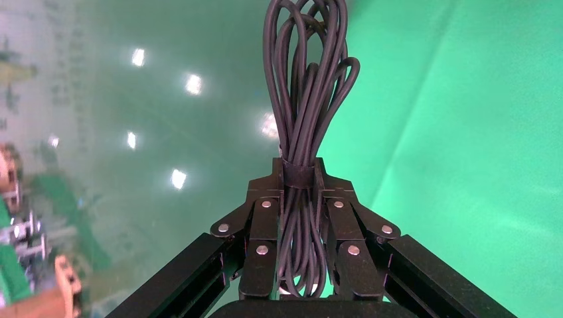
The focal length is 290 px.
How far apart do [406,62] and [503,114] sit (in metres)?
0.11

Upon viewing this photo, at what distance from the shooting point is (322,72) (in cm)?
13.9

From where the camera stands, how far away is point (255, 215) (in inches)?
4.49

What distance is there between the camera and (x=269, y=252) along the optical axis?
3.71 inches

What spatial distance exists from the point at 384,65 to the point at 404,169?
122 mm

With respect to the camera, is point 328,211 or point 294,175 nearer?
point 328,211

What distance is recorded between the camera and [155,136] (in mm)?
632

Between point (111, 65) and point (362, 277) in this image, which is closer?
point (362, 277)

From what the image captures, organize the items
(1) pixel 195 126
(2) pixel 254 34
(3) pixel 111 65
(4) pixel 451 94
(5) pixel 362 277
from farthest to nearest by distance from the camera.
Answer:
1. (3) pixel 111 65
2. (1) pixel 195 126
3. (2) pixel 254 34
4. (4) pixel 451 94
5. (5) pixel 362 277

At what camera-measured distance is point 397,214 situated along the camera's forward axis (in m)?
0.35

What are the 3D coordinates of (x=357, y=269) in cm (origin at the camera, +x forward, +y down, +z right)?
(8.7, 3.2, 2.3)

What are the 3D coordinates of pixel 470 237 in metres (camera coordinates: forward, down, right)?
(0.309, 0.081, 0.203)

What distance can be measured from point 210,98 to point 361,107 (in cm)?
27.4

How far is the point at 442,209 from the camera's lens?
0.32 m

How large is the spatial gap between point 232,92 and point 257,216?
391 millimetres

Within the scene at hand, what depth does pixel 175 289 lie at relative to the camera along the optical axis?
8.1cm

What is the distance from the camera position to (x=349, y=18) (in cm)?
34.3
